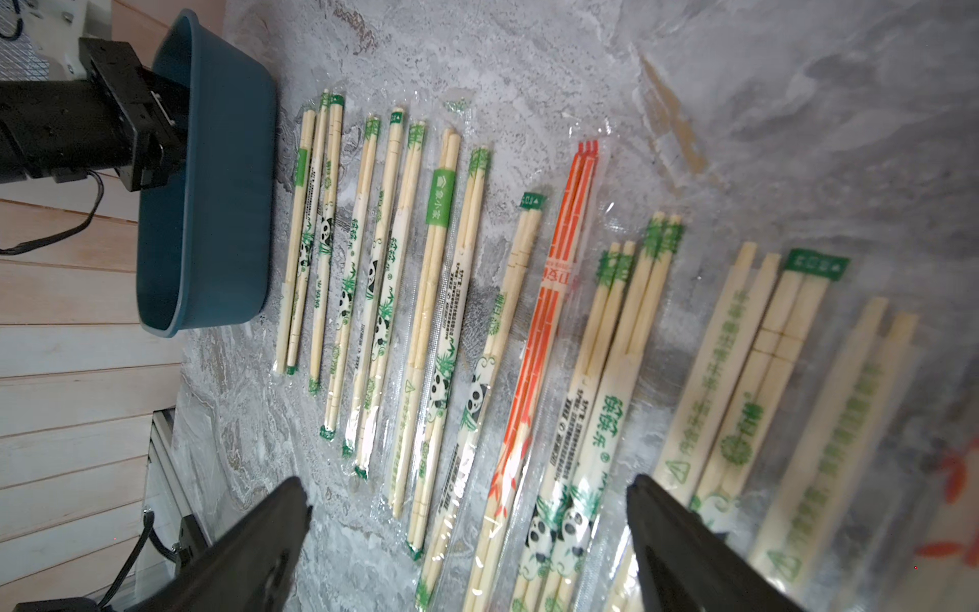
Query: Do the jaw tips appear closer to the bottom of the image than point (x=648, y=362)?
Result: yes
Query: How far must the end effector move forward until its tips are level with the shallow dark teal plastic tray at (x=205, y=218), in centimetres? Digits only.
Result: 19.0
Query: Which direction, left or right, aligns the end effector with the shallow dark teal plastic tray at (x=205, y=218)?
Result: left
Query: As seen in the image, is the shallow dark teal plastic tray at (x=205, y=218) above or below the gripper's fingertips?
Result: above
